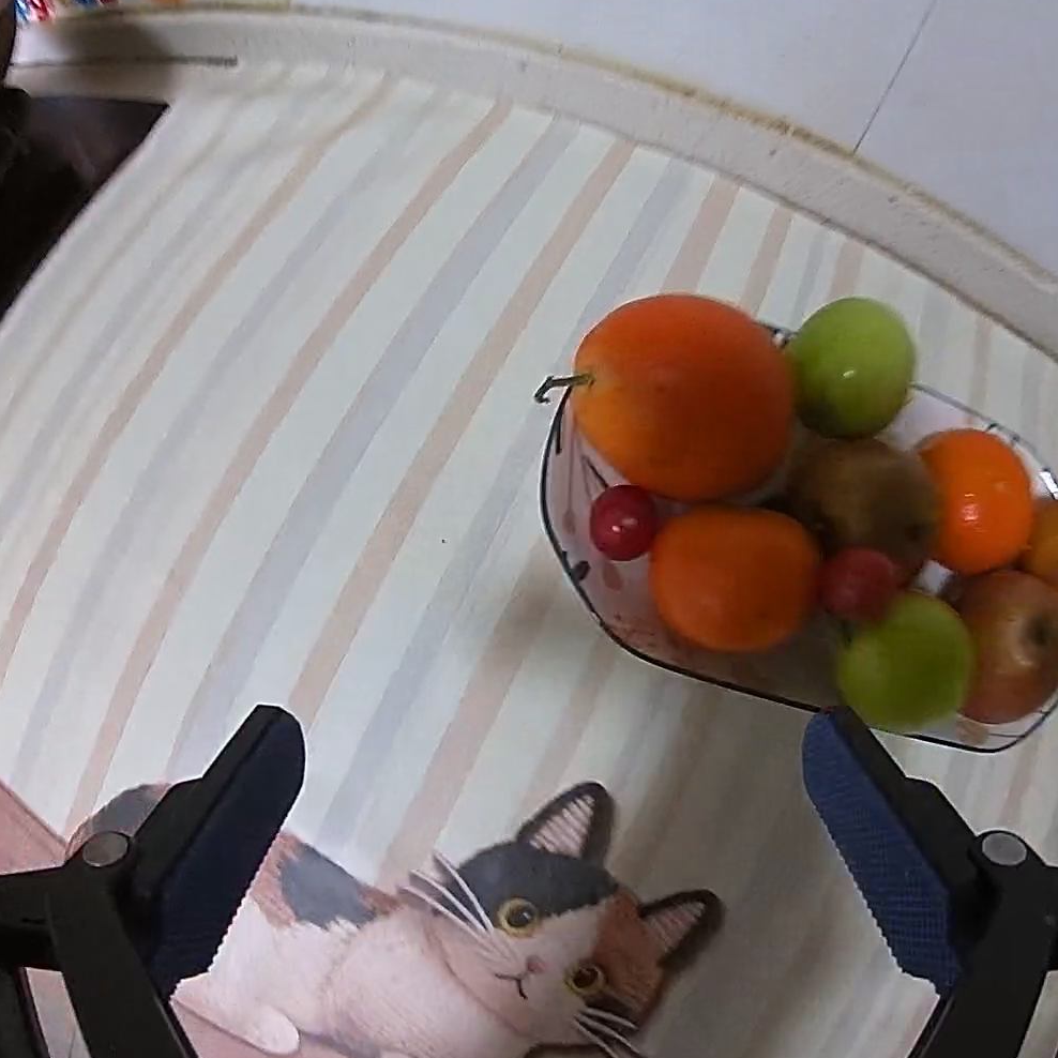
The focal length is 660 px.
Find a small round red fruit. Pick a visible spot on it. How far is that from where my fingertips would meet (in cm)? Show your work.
Where the fingertips would meet: pixel (549, 695), depth ≈ 13.1 cm
Small round red fruit: pixel (625, 515), depth ≈ 23.3 cm
Ahead = object depth − fingertip depth = 23.3 − 13.1 = 10.2 cm
Right of the fingertips ≈ 2.7 cm
Down from the fingertips ≈ -3.8 cm
Total distance = √(ahead² + right² + down²) = √(10.2² + 2.7² + (-3.8)²) = 11.2 cm
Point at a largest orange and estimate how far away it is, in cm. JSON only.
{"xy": [684, 394], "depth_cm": 20.6}
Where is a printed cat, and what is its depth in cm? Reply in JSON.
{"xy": [518, 950], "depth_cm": 22.2}
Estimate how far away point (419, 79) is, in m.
0.344
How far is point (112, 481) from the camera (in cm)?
26.6
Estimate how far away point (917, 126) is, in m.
0.253
